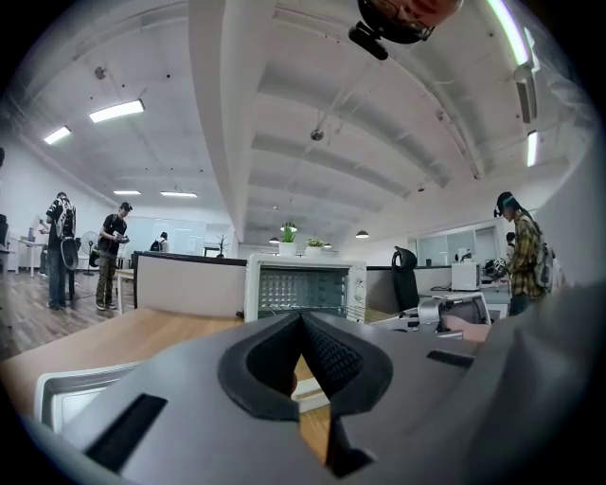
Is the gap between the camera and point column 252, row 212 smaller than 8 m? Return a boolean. true
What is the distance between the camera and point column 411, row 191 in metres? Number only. 4.13
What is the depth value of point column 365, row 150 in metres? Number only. 2.76
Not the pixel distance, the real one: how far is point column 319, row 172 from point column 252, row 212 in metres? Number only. 3.08
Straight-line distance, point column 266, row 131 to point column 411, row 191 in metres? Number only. 4.96
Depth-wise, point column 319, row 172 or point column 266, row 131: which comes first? point column 266, row 131
